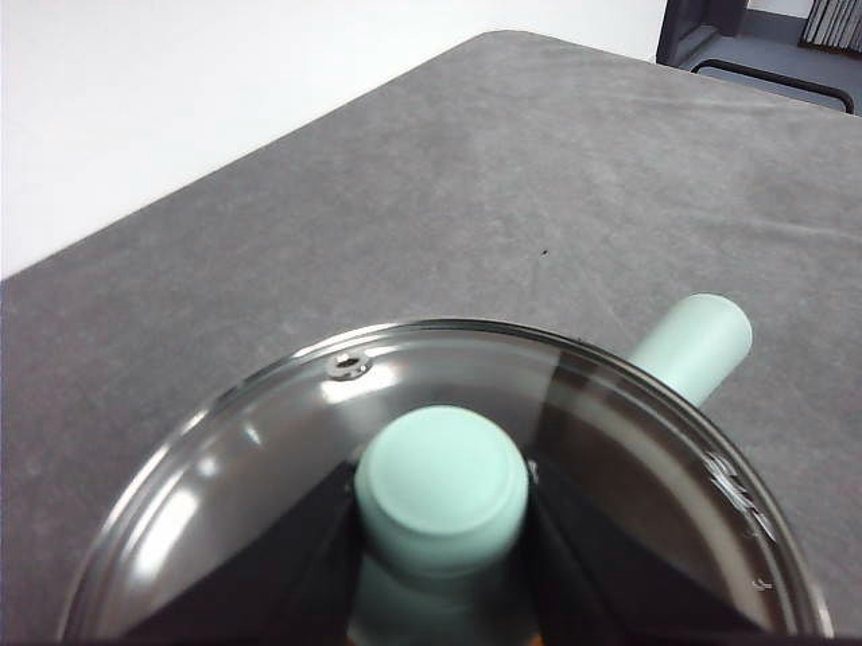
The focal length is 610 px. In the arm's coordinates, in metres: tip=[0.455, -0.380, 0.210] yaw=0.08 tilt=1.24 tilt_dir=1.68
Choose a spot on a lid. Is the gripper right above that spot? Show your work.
Lid: at (636, 447)
Where the gripper would land: (446, 470)
Gap right in the picture ≈ 0.050 m
Gap up in the picture ≈ 0.032 m
Picture right, in the arm's axes = (cos(yaw), sin(yaw)) = (cos(0.08), sin(0.08)) = (0.997, 0.080)
Picture up, in the arm's axes = (-sin(yaw), cos(yaw)) = (-0.080, 0.997)
Move = gap right * picture right + gap up * picture up = 0.050 * (0.997, 0.080) + 0.032 * (-0.080, 0.997) = (0.047, 0.036) m
Goal = tip + move = (0.455, -0.380) + (0.047, 0.036) = (0.502, -0.344) m
Length of the move = sqrt(0.047^2 + 0.036^2) = 0.059 m
Lined up (within 0.02 m)? 0.059 >= 0.02, so no
